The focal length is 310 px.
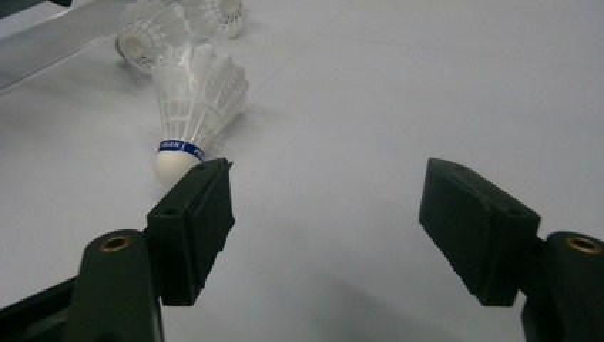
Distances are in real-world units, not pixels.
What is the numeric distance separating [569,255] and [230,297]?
0.387 feet

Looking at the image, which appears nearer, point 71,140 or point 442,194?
point 442,194

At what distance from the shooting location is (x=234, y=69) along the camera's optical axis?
18.9 cm

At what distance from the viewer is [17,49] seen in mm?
360

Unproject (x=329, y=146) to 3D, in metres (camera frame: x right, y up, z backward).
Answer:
(0.018, 0.016, -0.192)

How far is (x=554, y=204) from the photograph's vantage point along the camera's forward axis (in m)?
0.149

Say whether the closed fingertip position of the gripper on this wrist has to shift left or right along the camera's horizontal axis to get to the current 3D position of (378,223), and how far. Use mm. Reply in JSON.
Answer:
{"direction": "right", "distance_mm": 29}

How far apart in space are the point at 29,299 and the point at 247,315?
0.081 m

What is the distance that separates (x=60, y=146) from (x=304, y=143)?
0.181 metres

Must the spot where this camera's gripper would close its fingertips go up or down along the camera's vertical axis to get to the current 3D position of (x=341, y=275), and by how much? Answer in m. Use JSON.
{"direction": "down", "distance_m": 0.037}

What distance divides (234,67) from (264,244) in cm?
10.8

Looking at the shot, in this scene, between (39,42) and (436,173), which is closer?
(436,173)

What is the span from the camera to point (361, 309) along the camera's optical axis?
12.5 centimetres

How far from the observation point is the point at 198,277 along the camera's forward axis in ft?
0.243

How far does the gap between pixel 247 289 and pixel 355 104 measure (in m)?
0.143

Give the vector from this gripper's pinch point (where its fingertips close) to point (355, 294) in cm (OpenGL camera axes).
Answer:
(1.4, -4.3, -1.7)

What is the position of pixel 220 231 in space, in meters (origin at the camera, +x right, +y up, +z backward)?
(-0.023, -0.017, -0.089)

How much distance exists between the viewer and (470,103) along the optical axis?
0.681 ft

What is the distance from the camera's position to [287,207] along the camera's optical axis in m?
0.164

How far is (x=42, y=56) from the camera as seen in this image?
34.1 centimetres

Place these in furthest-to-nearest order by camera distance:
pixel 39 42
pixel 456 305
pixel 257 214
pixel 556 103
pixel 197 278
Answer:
1. pixel 39 42
2. pixel 556 103
3. pixel 257 214
4. pixel 456 305
5. pixel 197 278

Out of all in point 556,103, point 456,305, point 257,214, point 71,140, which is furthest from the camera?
point 71,140

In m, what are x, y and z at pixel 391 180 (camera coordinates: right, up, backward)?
(0.049, -0.005, -0.169)

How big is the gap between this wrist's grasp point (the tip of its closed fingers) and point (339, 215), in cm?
4.8

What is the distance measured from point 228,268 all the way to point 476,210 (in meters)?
0.109

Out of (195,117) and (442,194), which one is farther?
(195,117)

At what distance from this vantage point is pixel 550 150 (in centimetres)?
17.3
